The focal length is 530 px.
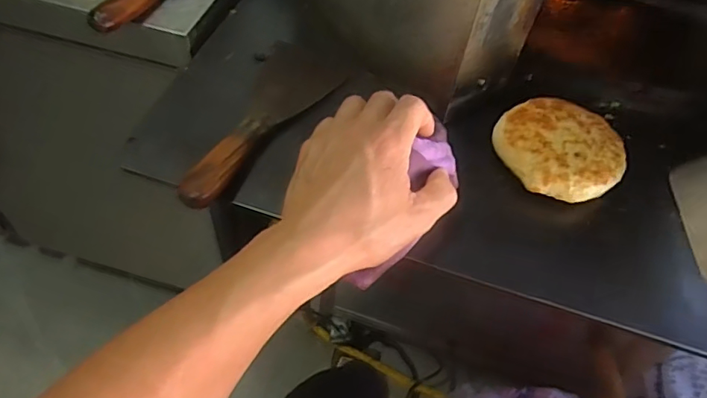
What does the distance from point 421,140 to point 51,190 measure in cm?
98.1

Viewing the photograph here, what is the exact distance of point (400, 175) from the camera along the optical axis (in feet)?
1.14

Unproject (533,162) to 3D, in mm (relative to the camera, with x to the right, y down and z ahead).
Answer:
(137, -27, 399)

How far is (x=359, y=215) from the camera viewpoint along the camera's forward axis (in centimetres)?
33.1

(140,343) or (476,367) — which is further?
(476,367)

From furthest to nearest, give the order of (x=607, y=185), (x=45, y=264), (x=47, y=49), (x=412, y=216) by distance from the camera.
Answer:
1. (x=45, y=264)
2. (x=47, y=49)
3. (x=607, y=185)
4. (x=412, y=216)

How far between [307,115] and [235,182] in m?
0.10

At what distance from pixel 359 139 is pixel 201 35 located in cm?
23.7

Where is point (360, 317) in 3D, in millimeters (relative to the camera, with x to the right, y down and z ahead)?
(13, 226, 999)

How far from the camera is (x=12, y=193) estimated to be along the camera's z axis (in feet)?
3.44

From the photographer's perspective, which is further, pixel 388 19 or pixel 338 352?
pixel 338 352

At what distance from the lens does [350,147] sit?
35.1cm

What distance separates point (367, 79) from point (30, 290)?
0.98 m

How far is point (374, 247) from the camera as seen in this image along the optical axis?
336mm

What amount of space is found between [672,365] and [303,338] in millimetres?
703

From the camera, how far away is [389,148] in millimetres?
342

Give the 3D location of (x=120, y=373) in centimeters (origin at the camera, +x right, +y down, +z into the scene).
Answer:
(-12.9, 9.6, 29.1)

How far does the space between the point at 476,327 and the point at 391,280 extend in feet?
0.63

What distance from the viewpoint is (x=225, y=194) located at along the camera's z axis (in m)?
0.39

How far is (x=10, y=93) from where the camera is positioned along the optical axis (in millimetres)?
943

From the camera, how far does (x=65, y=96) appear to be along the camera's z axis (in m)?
1.04

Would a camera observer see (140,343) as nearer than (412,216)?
Yes

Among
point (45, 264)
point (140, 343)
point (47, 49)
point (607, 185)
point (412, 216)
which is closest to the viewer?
point (140, 343)
